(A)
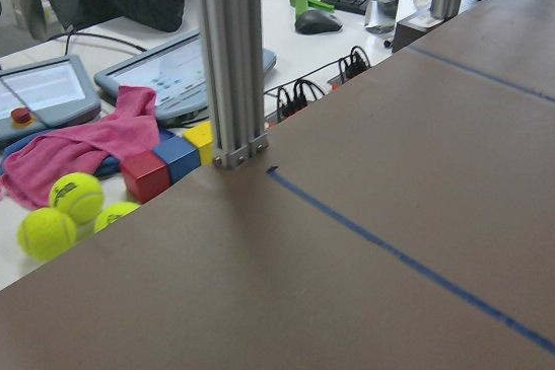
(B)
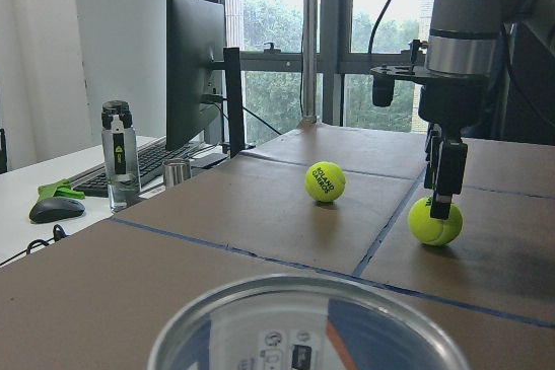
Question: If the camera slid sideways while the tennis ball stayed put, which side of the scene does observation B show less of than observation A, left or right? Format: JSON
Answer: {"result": "right"}

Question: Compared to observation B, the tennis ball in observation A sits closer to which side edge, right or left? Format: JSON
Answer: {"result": "left"}

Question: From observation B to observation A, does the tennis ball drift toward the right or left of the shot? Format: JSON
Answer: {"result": "left"}

